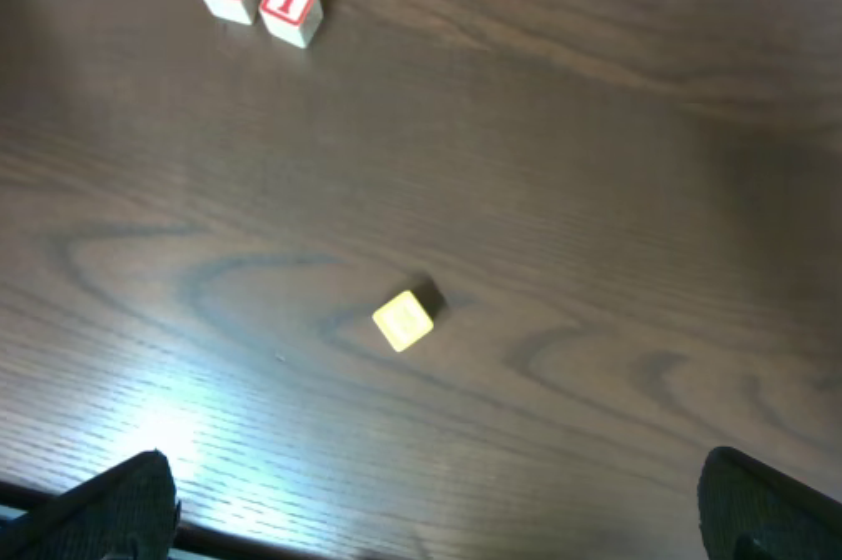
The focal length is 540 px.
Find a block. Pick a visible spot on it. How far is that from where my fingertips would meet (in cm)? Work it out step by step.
Where the fingertips would meet: pixel (427, 492), depth ≈ 9.5 cm
Block: pixel (402, 319), depth ≈ 35.3 cm
Ahead = object depth − fingertip depth = 35.3 − 9.5 = 25.8 cm
Right of the fingertips ≈ -1.7 cm
Down from the fingertips ≈ -1.9 cm
Total distance = √(ahead² + right² + down²) = √(25.8² + (-1.7)² + (-1.9)²) = 25.9 cm
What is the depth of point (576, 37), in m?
0.399
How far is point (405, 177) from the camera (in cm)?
38.8
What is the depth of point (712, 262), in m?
0.395
